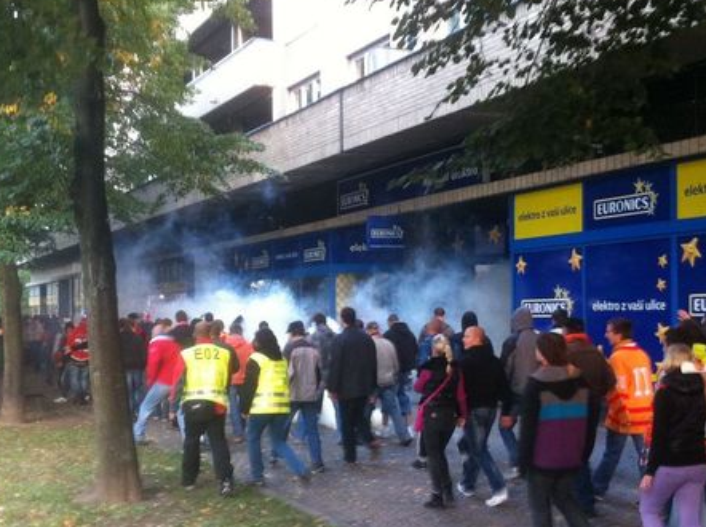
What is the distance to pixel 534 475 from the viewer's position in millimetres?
5991

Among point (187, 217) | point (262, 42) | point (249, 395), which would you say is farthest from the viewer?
point (187, 217)

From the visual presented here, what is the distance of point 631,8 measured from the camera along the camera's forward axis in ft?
25.1

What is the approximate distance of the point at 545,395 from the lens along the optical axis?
19.5 feet

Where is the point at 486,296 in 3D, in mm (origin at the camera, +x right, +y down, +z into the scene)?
(2427, 602, 17602)

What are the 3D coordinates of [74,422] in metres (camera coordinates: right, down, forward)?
(-4.36, 2.49, 14.80)

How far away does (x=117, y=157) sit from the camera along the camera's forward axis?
14.3 metres

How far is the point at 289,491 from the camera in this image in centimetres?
899

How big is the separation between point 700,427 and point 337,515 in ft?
11.1

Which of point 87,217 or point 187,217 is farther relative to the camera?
point 187,217

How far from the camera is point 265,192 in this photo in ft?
73.1

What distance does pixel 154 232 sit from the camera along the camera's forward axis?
29.6 m

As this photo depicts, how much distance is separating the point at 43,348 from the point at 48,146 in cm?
1318

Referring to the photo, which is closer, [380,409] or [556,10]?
[556,10]

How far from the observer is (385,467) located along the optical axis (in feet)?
33.1

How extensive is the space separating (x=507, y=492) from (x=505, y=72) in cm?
373

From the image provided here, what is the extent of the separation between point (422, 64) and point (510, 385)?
310 cm

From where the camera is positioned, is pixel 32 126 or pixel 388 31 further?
pixel 388 31

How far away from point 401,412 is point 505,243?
5.01 m

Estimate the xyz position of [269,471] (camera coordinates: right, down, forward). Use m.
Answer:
(-0.89, 2.21, 10.06)

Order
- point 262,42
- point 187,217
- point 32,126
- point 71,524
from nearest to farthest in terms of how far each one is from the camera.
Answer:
point 71,524, point 32,126, point 262,42, point 187,217

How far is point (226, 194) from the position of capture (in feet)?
70.0

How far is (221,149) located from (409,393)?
16.7 ft
